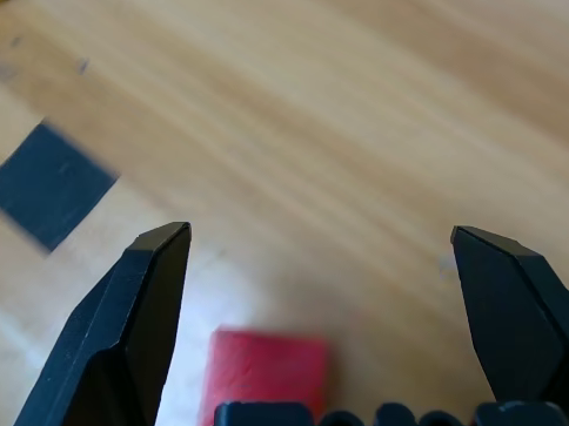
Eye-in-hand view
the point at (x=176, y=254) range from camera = 4.5 in.
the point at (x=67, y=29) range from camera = 10.0 in.
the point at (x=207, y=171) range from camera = 8.6 in.
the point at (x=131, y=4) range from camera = 10.1 in.
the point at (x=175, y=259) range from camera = 4.4 in.
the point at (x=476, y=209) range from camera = 7.8 in.
